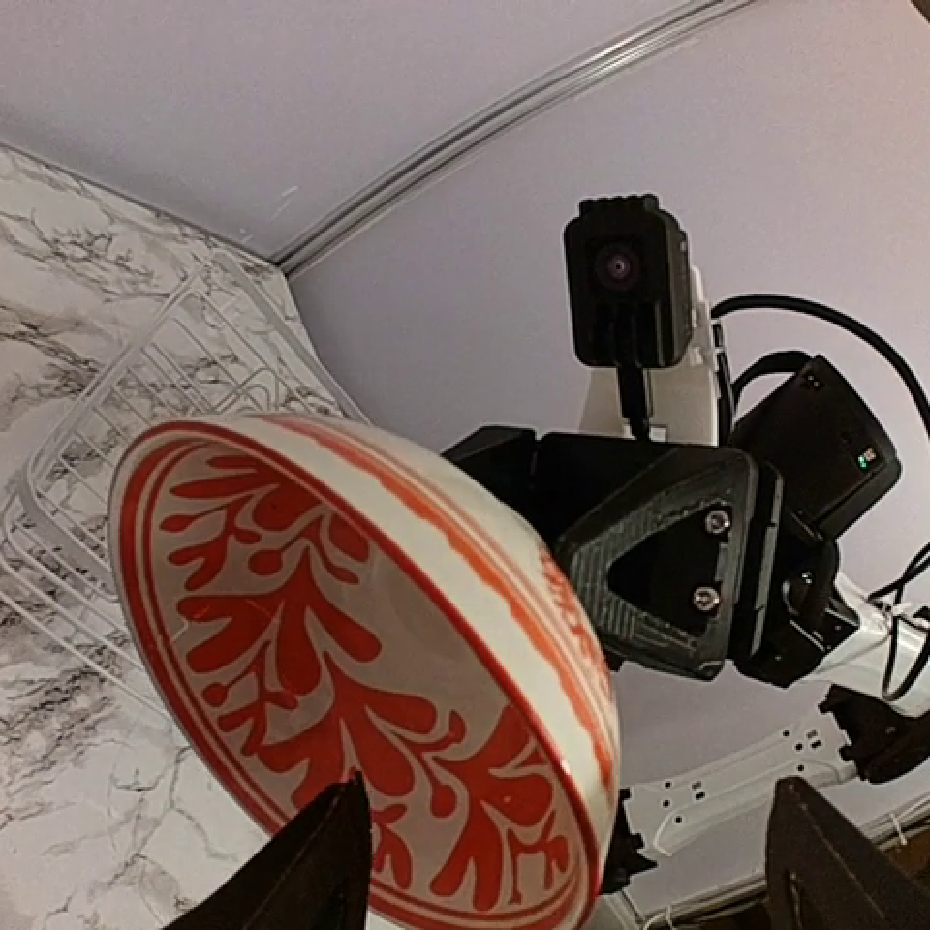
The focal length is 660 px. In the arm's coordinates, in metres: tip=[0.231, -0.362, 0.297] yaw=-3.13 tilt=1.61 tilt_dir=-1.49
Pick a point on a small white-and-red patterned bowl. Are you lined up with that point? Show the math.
Small white-and-red patterned bowl: pixel (343, 611)
Going straight down, the gripper lands: left of the image
Offset right in the image ≈ -0.035 m, after correcting for the viewing angle (in raw pixels, the point is right of the landing spot)
Offset up in the image ≈ 0.042 m
Image right, in the arm's axes = (cos(yaw), sin(yaw)) = (cos(-3.13), sin(-3.13)) = (-1.000, -0.012)
Image up, in the arm's axes = (-sin(yaw), cos(yaw)) = (0.012, -1.000)
Move = offset right × image right + offset up × image up = -0.035 × (-1.000, -0.012) + 0.042 × (0.012, -1.000) = (0.036, -0.042) m
Goal = tip + move = (0.231, -0.362) + (0.036, -0.042) = (0.267, -0.404) m
Length of the move = √(0.036² + (-0.042)²) = 0.055 m
Lined up (within 0.02 m)? 0.055 ≥ 0.02, so no
